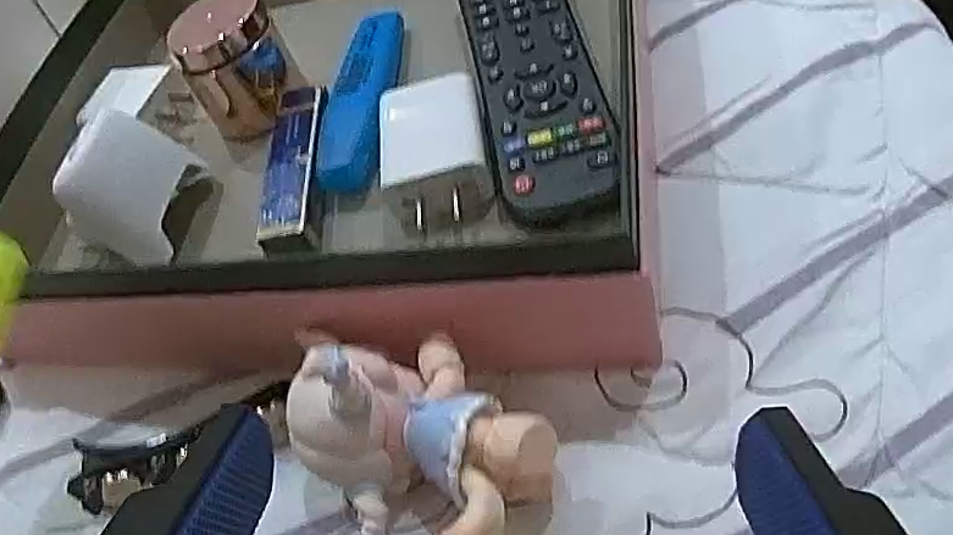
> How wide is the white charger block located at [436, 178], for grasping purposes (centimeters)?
about 3.7 cm
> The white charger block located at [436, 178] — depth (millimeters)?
about 250 mm
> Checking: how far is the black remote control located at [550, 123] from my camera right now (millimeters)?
about 260 mm
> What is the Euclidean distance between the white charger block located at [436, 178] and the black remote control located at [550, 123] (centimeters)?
about 4.5 cm
